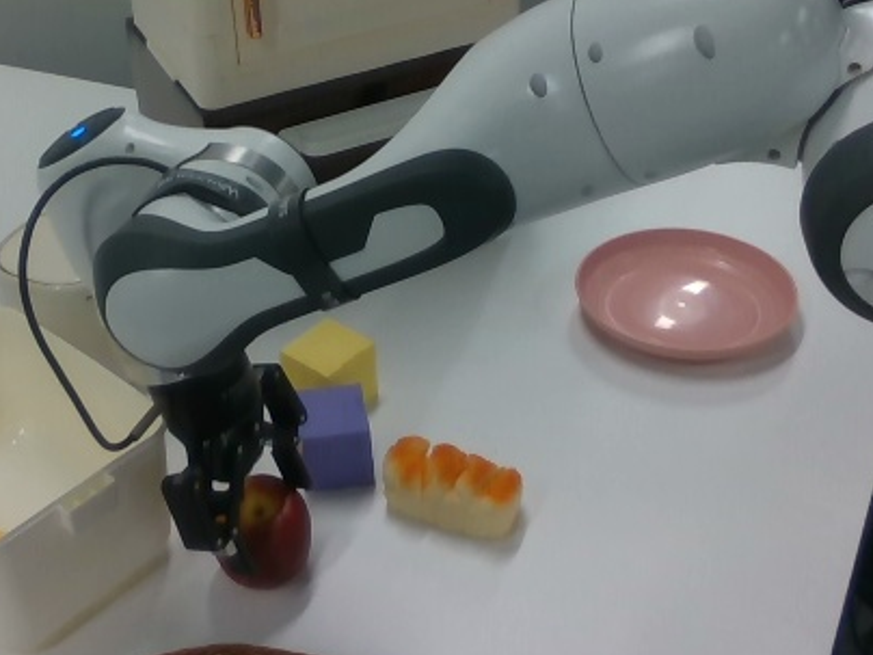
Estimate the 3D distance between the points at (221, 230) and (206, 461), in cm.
25.4
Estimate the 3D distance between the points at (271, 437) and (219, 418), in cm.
7.6
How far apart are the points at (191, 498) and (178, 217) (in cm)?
24.4
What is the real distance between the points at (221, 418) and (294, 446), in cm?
11.3
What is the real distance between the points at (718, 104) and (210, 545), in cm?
47.4
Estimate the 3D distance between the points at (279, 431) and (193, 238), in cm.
29.7
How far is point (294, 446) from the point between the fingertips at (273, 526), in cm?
6.1
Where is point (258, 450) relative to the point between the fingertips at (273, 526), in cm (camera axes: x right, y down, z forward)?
-1.1, -6.2, -2.7
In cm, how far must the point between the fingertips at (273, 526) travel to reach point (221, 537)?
7.3
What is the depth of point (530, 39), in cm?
67.3
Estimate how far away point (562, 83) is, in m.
0.655
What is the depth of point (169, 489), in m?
0.907
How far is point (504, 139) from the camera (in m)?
0.664
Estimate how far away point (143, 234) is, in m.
0.735
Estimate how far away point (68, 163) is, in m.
0.822
